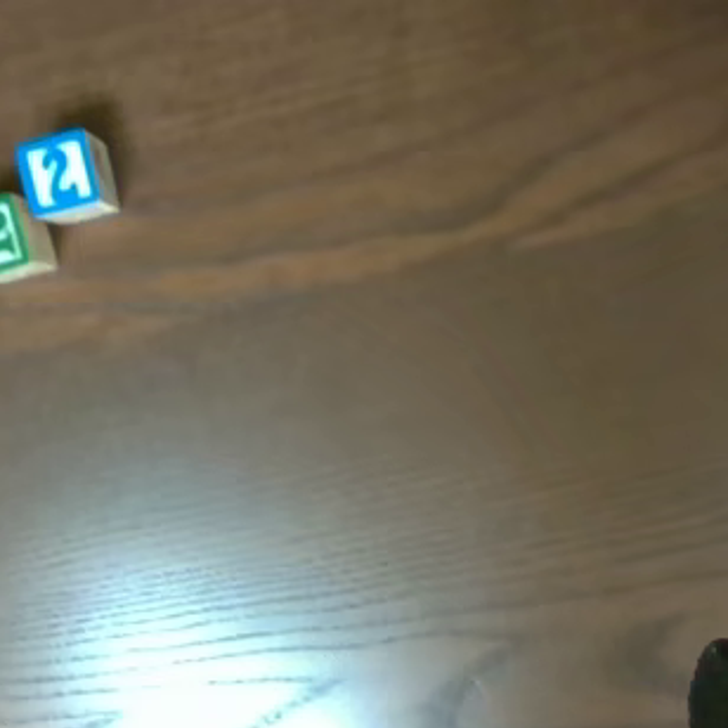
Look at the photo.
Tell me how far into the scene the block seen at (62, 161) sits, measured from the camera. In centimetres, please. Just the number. 30.7
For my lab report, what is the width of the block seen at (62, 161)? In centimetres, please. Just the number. 3.5
